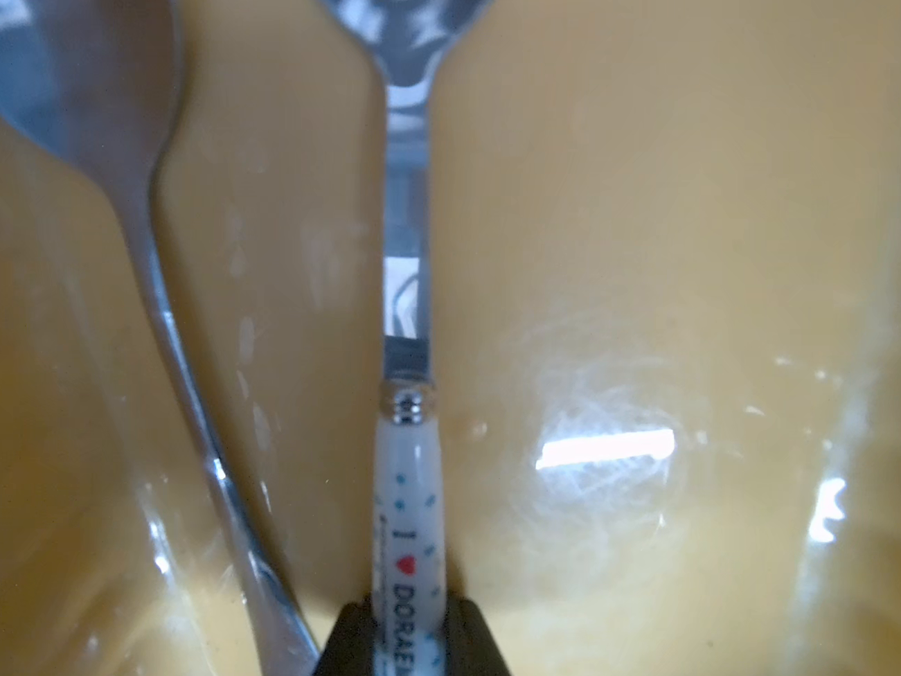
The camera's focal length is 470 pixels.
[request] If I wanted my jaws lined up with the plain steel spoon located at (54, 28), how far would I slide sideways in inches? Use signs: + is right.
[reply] -1.7
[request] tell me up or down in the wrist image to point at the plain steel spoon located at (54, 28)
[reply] up
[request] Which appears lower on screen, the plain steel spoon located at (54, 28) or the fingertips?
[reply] the fingertips
